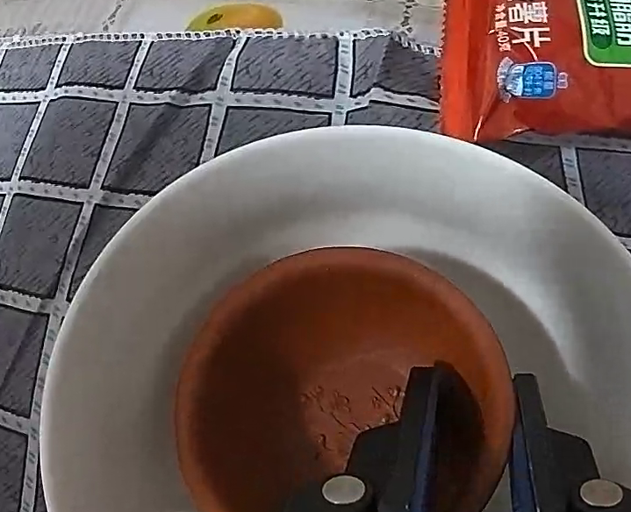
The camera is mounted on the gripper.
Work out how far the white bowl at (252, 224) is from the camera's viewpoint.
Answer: 11.3 centimetres
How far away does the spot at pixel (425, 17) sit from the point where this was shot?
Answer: 18.8 centimetres
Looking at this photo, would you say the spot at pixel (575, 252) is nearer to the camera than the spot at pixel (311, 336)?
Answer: Yes
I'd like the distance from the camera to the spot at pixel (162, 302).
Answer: 11.0 centimetres
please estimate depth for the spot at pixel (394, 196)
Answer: 11.1 centimetres
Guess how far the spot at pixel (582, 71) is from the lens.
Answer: 12.8 centimetres
